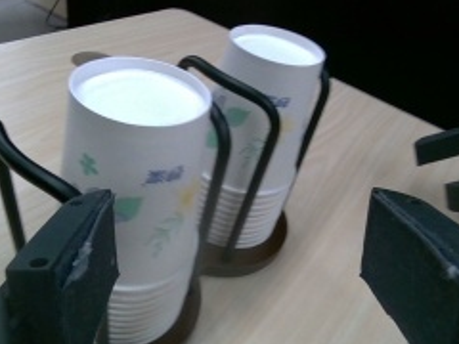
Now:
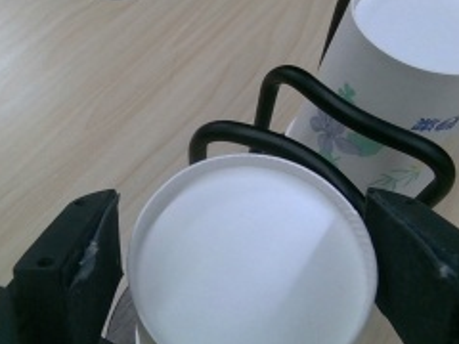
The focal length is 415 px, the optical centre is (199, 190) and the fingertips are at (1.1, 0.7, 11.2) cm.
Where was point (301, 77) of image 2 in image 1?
[201, 63]
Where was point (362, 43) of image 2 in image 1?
[237, 49]
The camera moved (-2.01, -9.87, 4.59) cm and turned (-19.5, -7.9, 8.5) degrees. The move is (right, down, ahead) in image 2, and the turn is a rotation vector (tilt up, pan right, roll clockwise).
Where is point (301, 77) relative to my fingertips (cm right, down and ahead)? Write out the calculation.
Same point in image 1: (201, 63)
Lens distortion: small
With the camera's turn undone = (201, 63) rotated by (19.5, 7.9, -8.5) degrees = (230, -122)
Disparity in y = -122 - 77 = -199 px
Pixels from centre = -122 - 190 = -312 px
Depth = (focal length · move down - pixels from centre · move ahead) / disparity = (415 · (-9.87) - (-312) · 4.59) / (-199) = (-4096.05 - (-1432.08)) / (-199) = -2663.97 / (-199) = 13.4 cm
Right of the camera = (x - centre x) · depth / focal length = (301 - 199) · 13.4 / 415 = 3.3 cm
Down from the camera = (y - centre y) · depth / focal length = (77 - 190) · 13.4 / 415 = -3.6 cm
Offset = (right, down, depth) - fingertips = (3.3, -3.6, 13.4) - (1.1, 0.7, 11.2) = (2.2, -4.3, 2.2) cm
Between the fingers? no
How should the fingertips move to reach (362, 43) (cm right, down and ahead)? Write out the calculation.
Same point in image 1: (237, 49)
Lens distortion: small
With the camera's turn undone = (237, 49) rotated by (19.5, 7.9, -8.5) degrees = (272, -153)
Disparity in y = -153 - 43 = -196 px
Pixels from centre = -153 - 190 = -343 px
Depth = (focal length · move down - pixels from centre · move ahead) / disparity = (415 · (-9.87) - (-343) · 4.59) / (-196) = (-4096.05 - (-1574.37)) / (-196) = -2521.68 / (-196) = 12.9 cm
Right of the camera = (x - centre x) · depth / focal length = (362 - 199) · 12.9 / 415 = 5.1 cm
Down from the camera = (y - centre y) · depth / focal length = (43 - 190) · 12.9 / 415 = -4.6 cm
Offset = (right, down, depth) - fingertips = (5.1, -4.6, 12.9) - (1.1, 0.7, 11.2) = (4.0, -5.3, 1.7) cm
Between the fingers? no
